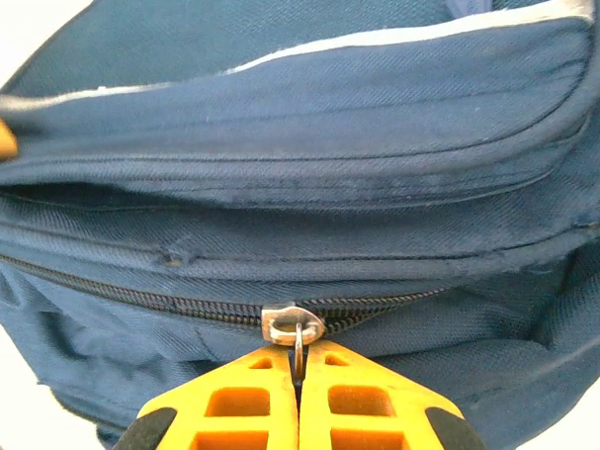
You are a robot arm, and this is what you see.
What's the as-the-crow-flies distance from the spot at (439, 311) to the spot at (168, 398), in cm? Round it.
8
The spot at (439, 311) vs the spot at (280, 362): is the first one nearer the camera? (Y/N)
N
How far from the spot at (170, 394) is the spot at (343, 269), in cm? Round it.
5
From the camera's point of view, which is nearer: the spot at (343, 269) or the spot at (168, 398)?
spot at (168, 398)
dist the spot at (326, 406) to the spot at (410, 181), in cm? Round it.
6
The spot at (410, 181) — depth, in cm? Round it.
9
